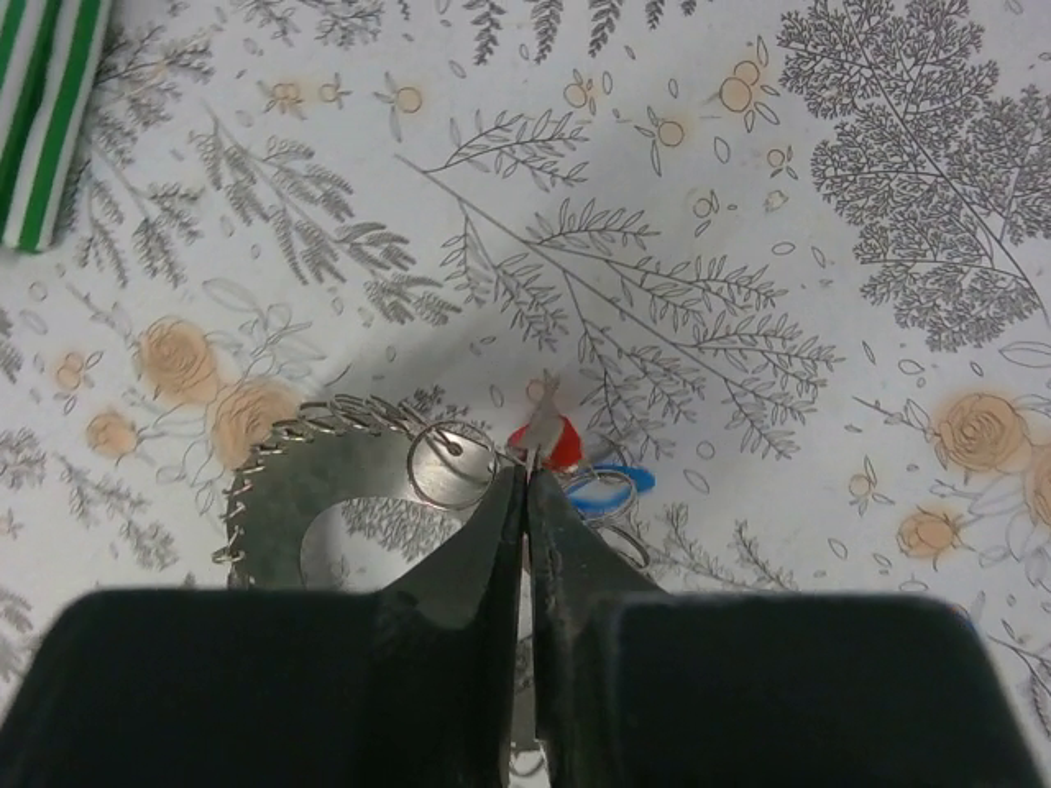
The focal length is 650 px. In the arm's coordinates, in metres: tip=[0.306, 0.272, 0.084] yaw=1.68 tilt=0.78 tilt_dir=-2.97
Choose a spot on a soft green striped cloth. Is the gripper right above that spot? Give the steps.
Soft green striped cloth: at (50, 36)
Going straight down, the gripper lands at: (544, 434)
Gap right in the picture ~ -0.159 m
Gap up in the picture ~ 0.130 m
Picture right, in the arm's axes = (cos(yaw), sin(yaw)) = (cos(1.68), sin(1.68)) = (-0.109, 0.994)
Picture up, in the arm's axes = (-sin(yaw), cos(yaw)) = (-0.994, -0.109)
Move = gap right * picture right + gap up * picture up = -0.159 * (-0.109, 0.994) + 0.130 * (-0.994, -0.109) = (-0.112, -0.172) m
Goal = tip + move = (0.306, 0.272) + (-0.112, -0.172) = (0.194, 0.100) m
Distance to move = sqrt((-0.112)**2 + (-0.172)**2) = 0.205 m
Lined up (within 0.02 m)? 0.205 >= 0.02, so no
